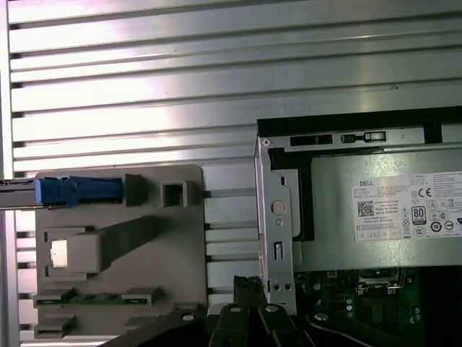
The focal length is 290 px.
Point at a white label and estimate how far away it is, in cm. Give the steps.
Location: (408, 206)
Edge pixels: (406, 175), (409, 237)
Size in the image = sqrt((409 - 406)^2 + (237 - 175)^2) = 62 px
True size ≈ 4.1 cm
Distance from the camera = focal length * true size / size in the image = 290 * 4.1 / 62 = 19.2 cm
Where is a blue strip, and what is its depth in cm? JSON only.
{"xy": [76, 191], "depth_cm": 23.5}
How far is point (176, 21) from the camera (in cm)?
36.2
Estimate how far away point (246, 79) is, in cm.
35.4
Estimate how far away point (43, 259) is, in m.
0.357
